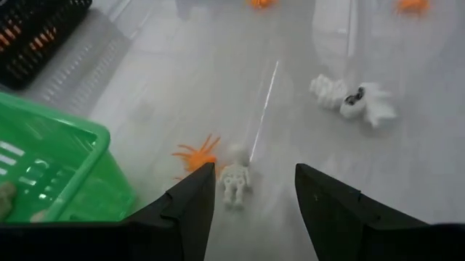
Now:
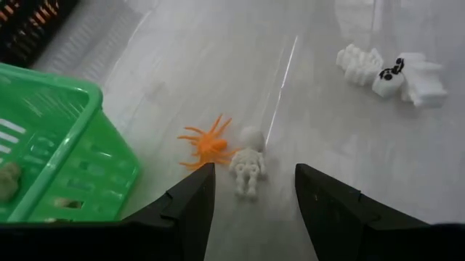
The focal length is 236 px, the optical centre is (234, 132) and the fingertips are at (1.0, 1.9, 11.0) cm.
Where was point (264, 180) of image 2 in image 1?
[249, 192]
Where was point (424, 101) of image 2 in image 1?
[380, 122]
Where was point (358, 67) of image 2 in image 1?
[328, 94]
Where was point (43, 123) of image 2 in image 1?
[43, 147]
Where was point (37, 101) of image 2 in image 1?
[40, 128]
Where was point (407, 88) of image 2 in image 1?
[367, 112]
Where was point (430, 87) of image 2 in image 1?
[383, 111]
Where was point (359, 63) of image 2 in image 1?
[328, 91]
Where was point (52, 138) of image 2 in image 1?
[49, 161]
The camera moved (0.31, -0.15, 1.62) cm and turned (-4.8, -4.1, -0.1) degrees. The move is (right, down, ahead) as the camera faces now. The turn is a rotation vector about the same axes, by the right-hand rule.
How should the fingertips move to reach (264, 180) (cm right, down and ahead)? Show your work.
Same point in image 1: (249, 192)
Lens distortion: small
Corrected for the turn = (249, 192) rotated by (4.8, 4.1, 0.1) degrees = (266, 172)
Shift in y = 172 - 180 = -8 px, too small to triangulate
Depth by eye ≈ 11.5 cm
Right of the camera = (x - centre x) · depth / focal length = (264 - 234) · 11.5 / 236 = 1.5 cm
Down from the camera = (y - centre y) · depth / focal length = (180 - 132) · 11.5 / 236 = 2.3 cm
Offset = (right, down, depth) - fingertips = (1.5, 2.3, 11.5) - (1.0, 1.9, 11.0) = (0.5, 0.4, 0.5) cm
Between the fingers? yes
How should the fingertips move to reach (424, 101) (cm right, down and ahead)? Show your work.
Same point in image 1: (380, 122)
Lens distortion: small
Corrected for the turn = (380, 122) rotated by (4.8, 4.1, 0.1) degrees = (406, 101)
Shift in x = 406 - 424 = -18 px
Pixels from centre = 406 - 234 = 172 px
Depth = (focal length · move right - pixels from centre · move ahead) / shift = (236 · 0.31 - 172 · 1.62) / (-18) = (73.16 - 278.64) / (-18) = -205.48 / (-18) = 11.4 cm
Right of the camera = (x - centre x) · depth / focal length = (424 - 234) · 11.4 / 236 = 9.2 cm
Down from the camera = (y - centre y) · depth / focal length = (101 - 132) · 11.4 / 236 = -1.5 cm
Offset = (right, down, depth) - fingertips = (9.2, -1.5, 11.4) - (1.0, 1.9, 11.0) = (8.2, -3.4, 0.4) cm
Between the fingers? no
